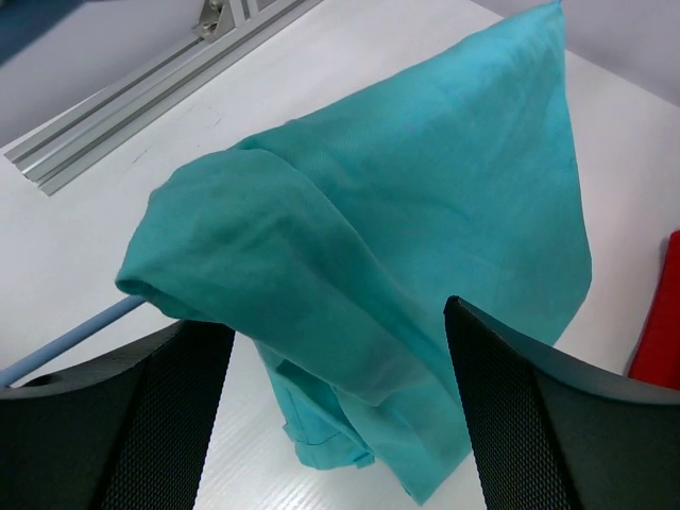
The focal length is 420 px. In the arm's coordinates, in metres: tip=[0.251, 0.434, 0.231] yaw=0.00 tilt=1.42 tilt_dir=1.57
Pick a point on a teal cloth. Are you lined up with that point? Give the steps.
Teal cloth: pixel (324, 236)
Spot straight below the gripper: (341, 304)
Error right in the picture ≈ -0.004 m
Error up in the picture ≈ 0.011 m
Picture right, in the arm's axes = (cos(yaw), sin(yaw)) = (cos(0.00), sin(0.00)) = (1.000, 0.000)
Picture up, in the arm's axes = (-sin(yaw), cos(yaw)) = (0.000, 1.000)
Move = error right × picture right + error up × picture up = -0.004 × (1.000, 0.000) + 0.011 × (0.000, 1.000) = (-0.004, 0.011) m
Goal = tip + move = (0.251, 0.434) + (-0.004, 0.011) = (0.247, 0.445) m
Distance to move = √((-0.004)² + 0.011²) = 0.012 m
Lined up (within 0.02 m)? 0.012 < 0.02, so yes
